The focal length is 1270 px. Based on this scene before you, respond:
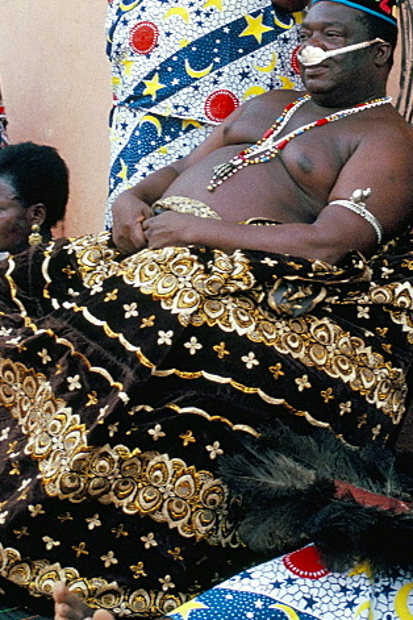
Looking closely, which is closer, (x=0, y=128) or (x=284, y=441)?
(x=284, y=441)

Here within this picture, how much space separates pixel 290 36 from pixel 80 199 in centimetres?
202

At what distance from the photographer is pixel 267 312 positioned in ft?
10.2

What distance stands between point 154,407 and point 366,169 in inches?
32.3

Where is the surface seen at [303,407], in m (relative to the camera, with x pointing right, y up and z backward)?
(0.24, -0.23, -3.12)

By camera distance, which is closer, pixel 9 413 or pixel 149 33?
pixel 9 413

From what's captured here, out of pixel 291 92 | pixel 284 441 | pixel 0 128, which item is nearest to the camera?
pixel 284 441

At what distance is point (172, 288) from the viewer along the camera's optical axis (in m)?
3.06

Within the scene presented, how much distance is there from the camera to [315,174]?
3378mm

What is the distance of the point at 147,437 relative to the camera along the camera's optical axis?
10.1ft

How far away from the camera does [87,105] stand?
227 inches

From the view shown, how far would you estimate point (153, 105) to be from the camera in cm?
404

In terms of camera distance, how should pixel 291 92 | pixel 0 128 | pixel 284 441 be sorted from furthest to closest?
pixel 0 128 > pixel 291 92 > pixel 284 441

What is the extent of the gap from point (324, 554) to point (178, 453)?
50cm

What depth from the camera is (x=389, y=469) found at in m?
2.84

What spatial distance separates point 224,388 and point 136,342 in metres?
0.24

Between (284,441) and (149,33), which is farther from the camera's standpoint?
(149,33)

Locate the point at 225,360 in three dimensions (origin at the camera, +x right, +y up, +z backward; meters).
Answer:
(0.05, -0.12, -3.05)

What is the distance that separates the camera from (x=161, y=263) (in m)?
3.11

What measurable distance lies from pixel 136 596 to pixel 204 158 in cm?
123

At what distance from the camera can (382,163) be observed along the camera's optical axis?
10.7ft

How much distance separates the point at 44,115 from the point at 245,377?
10.9 ft

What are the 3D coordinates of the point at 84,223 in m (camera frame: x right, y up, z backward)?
(-0.56, 0.40, -5.85)
